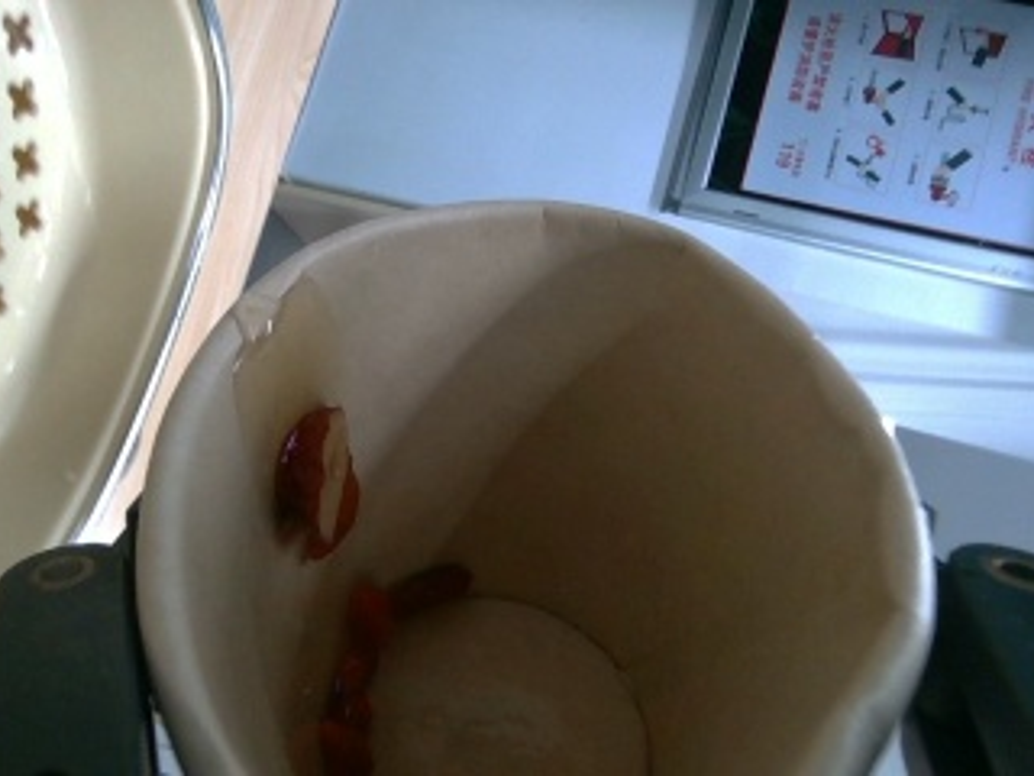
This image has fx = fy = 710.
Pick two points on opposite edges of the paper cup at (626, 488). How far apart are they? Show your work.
Actual size ≈ 7.6 cm
Endpoints: (147, 488), (912, 488)
Size in the image = 912 - 147 = 765 px
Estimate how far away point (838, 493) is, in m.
0.08
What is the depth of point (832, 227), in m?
1.36
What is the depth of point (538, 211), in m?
0.09
